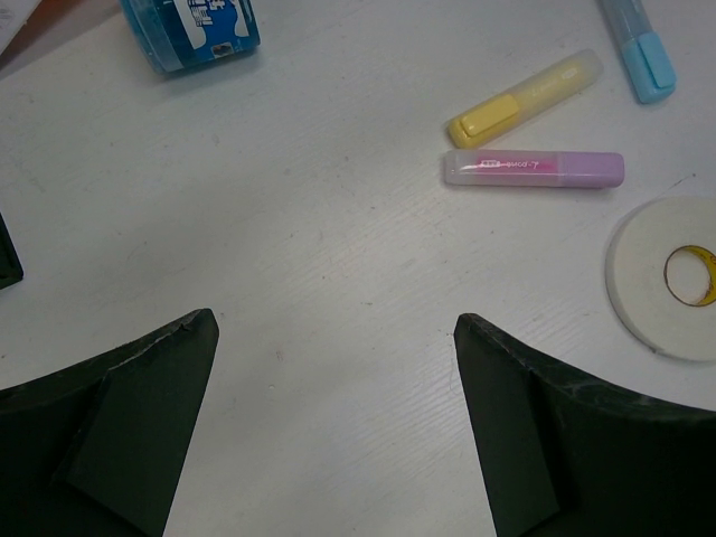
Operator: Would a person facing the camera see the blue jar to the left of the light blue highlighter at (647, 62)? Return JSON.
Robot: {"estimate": "no"}
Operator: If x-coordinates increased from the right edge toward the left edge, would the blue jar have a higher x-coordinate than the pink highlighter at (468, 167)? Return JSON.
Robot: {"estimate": "yes"}
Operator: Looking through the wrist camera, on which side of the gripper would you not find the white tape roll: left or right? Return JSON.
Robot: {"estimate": "left"}
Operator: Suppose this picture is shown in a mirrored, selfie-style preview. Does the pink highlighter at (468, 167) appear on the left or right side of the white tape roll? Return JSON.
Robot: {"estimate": "right"}
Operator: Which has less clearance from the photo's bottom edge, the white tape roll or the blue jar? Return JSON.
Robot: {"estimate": "the white tape roll"}
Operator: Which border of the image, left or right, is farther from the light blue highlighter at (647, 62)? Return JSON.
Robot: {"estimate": "left"}
